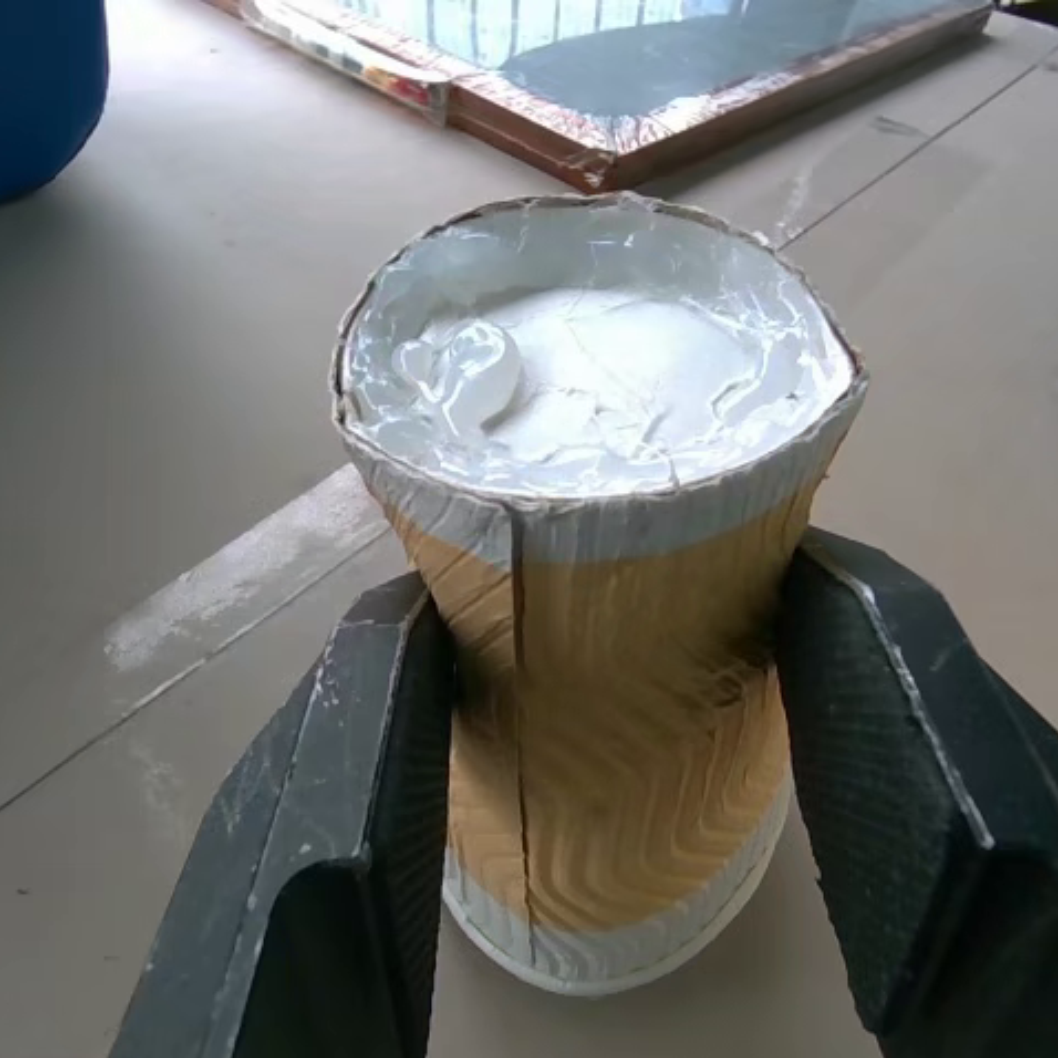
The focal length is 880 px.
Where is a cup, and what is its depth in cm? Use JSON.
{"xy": [596, 600], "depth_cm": 8.1}
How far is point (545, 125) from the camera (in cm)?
32.6
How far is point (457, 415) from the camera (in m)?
0.090
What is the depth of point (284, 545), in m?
0.188
